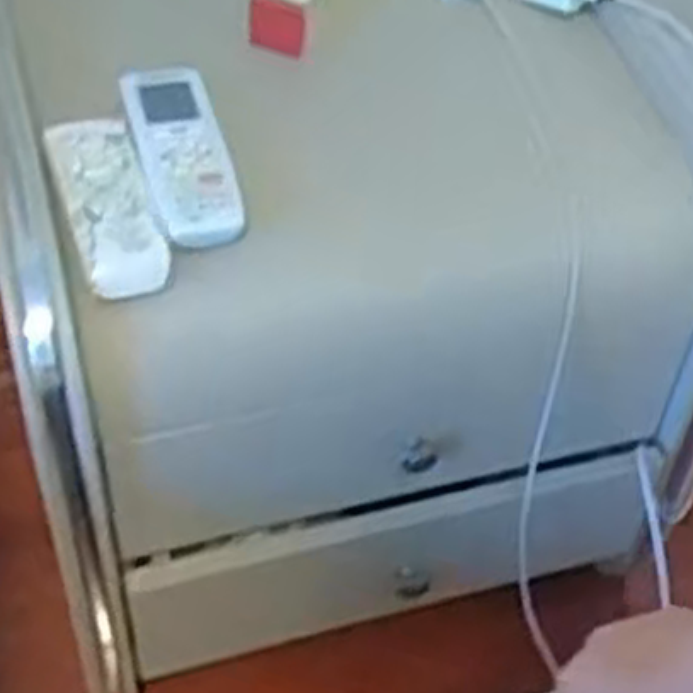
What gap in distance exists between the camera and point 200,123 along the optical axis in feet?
2.71

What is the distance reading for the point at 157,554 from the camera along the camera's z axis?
2.937 feet

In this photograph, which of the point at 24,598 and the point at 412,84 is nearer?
the point at 412,84

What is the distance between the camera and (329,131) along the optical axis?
35.58 inches

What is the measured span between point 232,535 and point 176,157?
0.27 metres

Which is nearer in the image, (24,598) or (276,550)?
(276,550)

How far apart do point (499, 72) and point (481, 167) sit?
7.3cm

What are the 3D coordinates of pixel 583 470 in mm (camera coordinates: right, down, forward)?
(177, 93, 961)

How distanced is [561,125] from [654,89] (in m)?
0.07

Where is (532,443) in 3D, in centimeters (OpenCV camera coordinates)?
(13.5, 7.1, 93.3)

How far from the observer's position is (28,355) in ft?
2.42

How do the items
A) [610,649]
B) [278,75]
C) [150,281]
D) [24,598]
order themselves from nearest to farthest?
1. [610,649]
2. [150,281]
3. [278,75]
4. [24,598]

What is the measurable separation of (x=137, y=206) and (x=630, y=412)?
0.41 m

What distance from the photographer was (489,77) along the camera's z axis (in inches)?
36.00

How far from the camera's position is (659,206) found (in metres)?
0.89

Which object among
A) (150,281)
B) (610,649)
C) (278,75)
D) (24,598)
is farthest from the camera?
(24,598)

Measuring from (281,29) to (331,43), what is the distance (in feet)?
0.12

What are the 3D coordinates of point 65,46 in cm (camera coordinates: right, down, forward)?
(-21.4, -22.9, 100.1)

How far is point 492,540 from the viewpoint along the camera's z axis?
96.9 centimetres

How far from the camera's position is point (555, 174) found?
900 mm

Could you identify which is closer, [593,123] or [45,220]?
[45,220]

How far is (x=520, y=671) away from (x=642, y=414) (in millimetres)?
256

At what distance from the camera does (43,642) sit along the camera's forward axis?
3.510 feet
